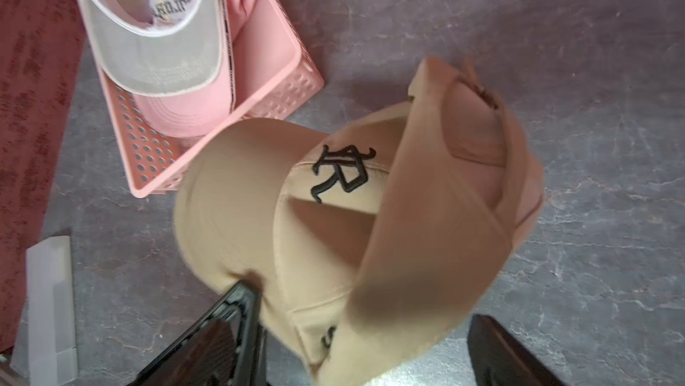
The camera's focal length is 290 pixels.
<question>Someone wants to drag the tan cap at column 270, row 223 to the brim at column 156, row 62. Do they drag it right or left in the picture?</question>
<answer>left</answer>
<question>In the camera image, which side of the pink basket at column 279, row 80 is the hand on: right or left?</question>
<answer>right</answer>
<question>After a forward step of 0.2 metres, would the gripper's fingertips sit beyond the tan cap at column 270, row 223? Yes or no?</question>
<answer>Yes</answer>
<question>To get the pink basket at column 279, row 80 over to the tan cap at column 270, row 223, would it have to move closer to the camera or farther from the camera?</question>
<answer>closer</answer>
<question>The brim at column 156, row 62 doesn't move, so does the tan cap at column 270, row 223 have to travel farther from the camera or closer to the camera to get to it?</question>
<answer>farther</answer>
<question>The tan cap at column 270, row 223 stays where it is. Does the pink basket at column 279, row 80 need to move up or down in the image to get there?</question>
<answer>down</answer>
<question>Using the brim at column 156, row 62 as the anchor, which vertical direction in the image is the tan cap at column 270, row 223? Answer up or down.</question>
<answer>down</answer>
